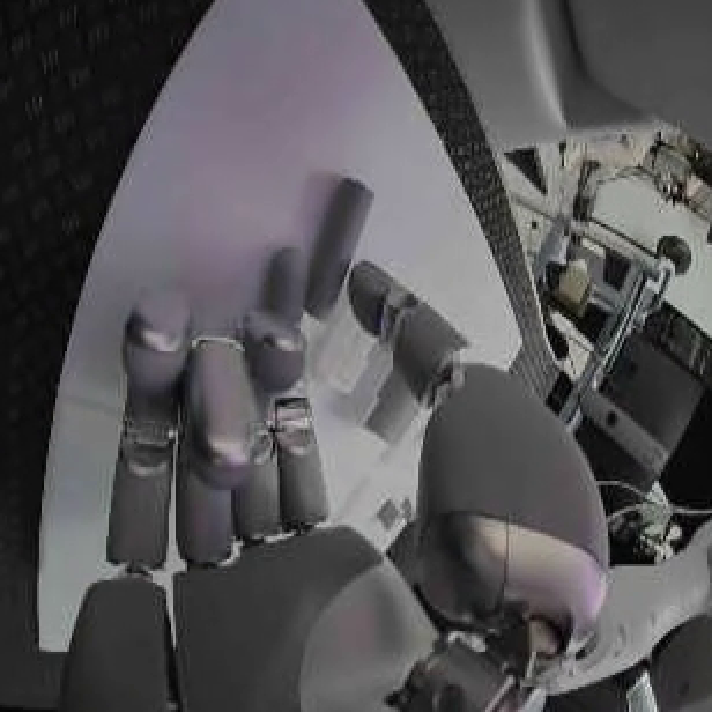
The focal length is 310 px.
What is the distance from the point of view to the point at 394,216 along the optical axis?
14.9cm

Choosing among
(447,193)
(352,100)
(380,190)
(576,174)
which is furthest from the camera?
(576,174)

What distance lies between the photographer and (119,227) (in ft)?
0.270

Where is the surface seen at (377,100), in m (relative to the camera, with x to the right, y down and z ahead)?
(0.011, -0.089, 0.119)

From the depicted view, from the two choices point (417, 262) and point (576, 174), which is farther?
point (576, 174)

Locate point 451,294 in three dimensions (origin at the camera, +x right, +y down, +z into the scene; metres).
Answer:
(0.066, -0.033, 0.206)

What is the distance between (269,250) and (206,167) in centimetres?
3.7

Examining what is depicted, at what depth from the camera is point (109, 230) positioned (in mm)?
80

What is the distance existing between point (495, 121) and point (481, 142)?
85 mm

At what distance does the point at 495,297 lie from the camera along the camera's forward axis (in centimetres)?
25.0

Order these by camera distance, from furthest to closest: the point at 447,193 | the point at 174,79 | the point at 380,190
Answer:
1. the point at 447,193
2. the point at 380,190
3. the point at 174,79

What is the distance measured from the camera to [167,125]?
0.078 metres

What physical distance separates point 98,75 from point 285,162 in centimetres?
7.2

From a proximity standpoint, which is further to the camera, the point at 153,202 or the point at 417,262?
the point at 417,262

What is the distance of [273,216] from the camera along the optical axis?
4.52 inches

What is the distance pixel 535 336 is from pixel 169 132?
426 millimetres

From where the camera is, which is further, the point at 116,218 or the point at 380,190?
the point at 380,190

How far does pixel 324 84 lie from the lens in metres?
0.103

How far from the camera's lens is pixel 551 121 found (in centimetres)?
21.4

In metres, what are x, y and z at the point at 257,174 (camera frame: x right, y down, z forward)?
(-0.036, -0.054, 0.104)

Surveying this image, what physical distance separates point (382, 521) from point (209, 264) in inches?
9.93

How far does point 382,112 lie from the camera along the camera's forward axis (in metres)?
0.122

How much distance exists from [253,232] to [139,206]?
0.143 feet
